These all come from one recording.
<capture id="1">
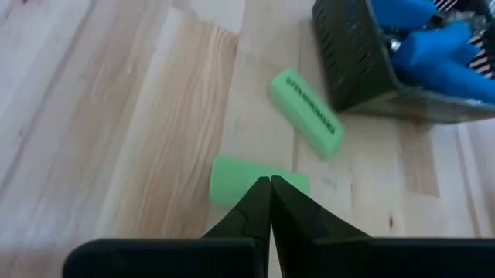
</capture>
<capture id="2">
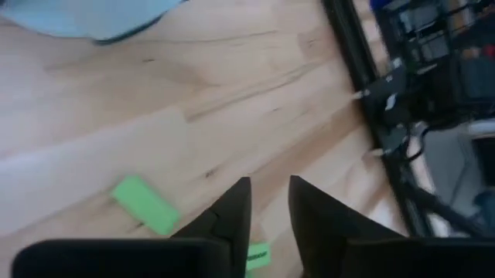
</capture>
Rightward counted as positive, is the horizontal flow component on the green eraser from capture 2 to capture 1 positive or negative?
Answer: Positive.
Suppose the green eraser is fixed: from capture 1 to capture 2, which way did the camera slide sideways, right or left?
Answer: Right.
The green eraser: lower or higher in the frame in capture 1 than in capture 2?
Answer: Higher.
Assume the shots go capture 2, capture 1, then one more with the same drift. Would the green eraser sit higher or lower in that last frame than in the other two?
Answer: Higher.
